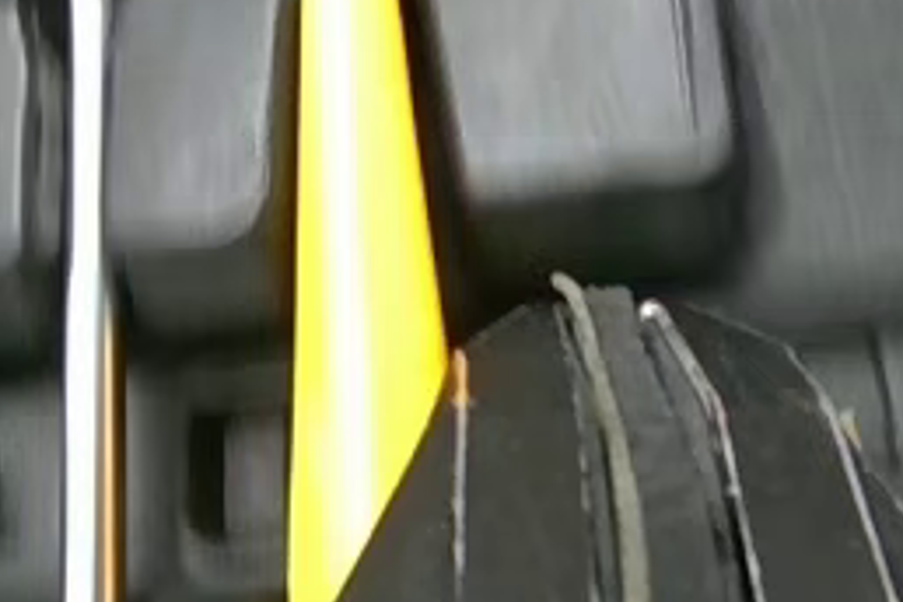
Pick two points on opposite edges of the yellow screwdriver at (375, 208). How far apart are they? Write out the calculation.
True size ~ 1.0 cm
Edge pixels: (294, 207), (430, 210)
Size in the image = sqrt((430 - 294)**2 + (210 - 207)**2) = 136 px
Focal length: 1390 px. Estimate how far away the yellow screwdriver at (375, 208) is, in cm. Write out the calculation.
Depth = focal length * true size / size in the image = 1390 * 1.0 / 136 = 10.2 cm
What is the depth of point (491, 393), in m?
0.081
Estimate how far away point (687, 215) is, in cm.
10.0
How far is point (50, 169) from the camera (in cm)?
10.9
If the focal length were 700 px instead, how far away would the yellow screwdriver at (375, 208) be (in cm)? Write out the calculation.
Depth = focal length * true size / size in the image = 700 * 1.0 / 136 = 5.1 cm
